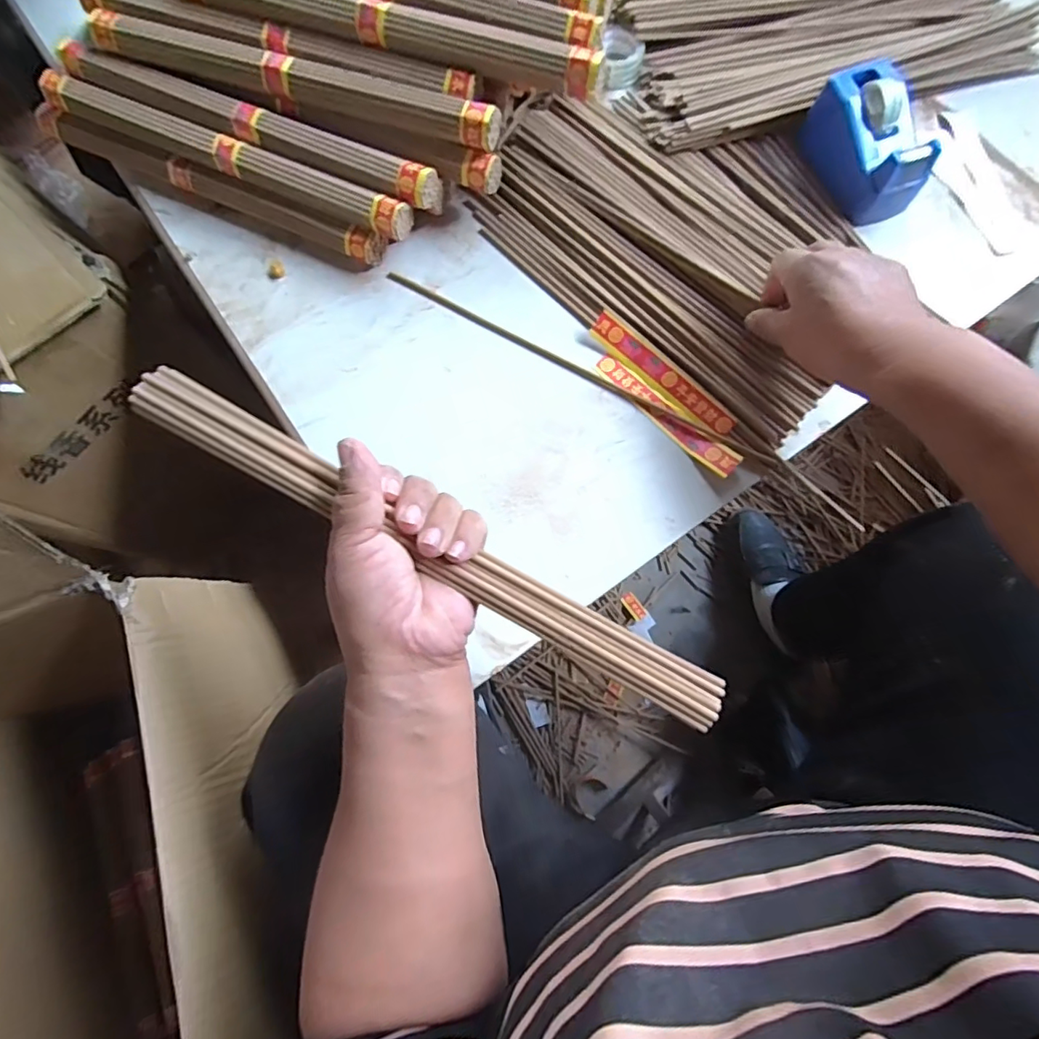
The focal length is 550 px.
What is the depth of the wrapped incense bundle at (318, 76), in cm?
40.3
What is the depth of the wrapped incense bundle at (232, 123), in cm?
41.4
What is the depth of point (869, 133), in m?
0.391
